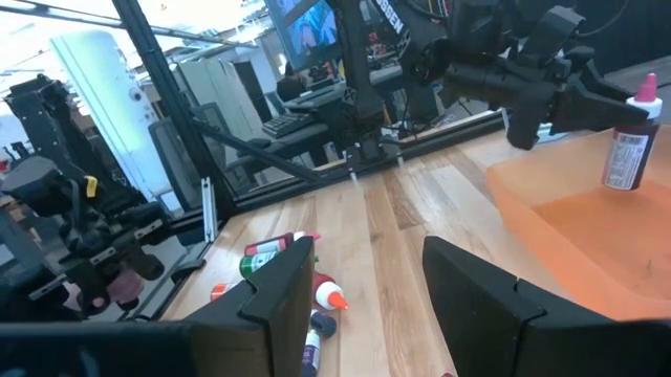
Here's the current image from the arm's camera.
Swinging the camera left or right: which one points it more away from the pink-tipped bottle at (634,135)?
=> Left
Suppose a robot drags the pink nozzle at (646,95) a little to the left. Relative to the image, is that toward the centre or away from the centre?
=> Toward the centre
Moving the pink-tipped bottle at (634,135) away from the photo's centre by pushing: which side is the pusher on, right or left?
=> Left
